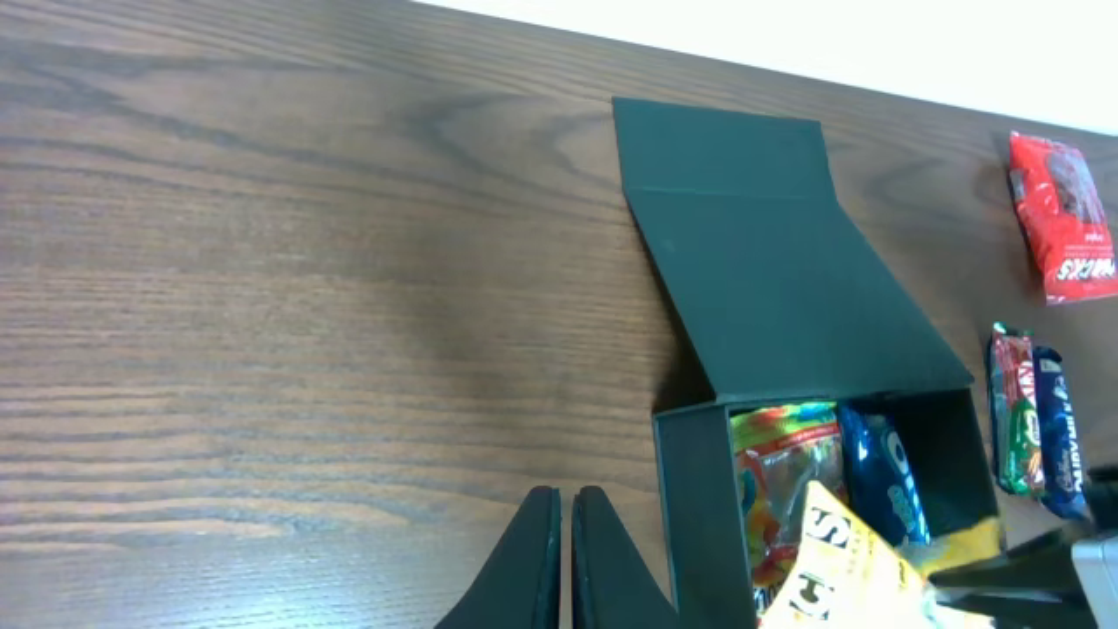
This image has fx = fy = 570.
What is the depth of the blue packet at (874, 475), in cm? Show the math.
Physical size ≈ 4.3 cm
Edges: (846, 483), (908, 466)
Apparent size = √((908 - 846)² + (483 - 466)²) = 64 px
Depth = focal length · physical size / apparent size = 570 · 4.3 / 64 = 38.3 cm
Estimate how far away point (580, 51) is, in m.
0.44
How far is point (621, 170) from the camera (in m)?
0.42
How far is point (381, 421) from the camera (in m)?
0.33
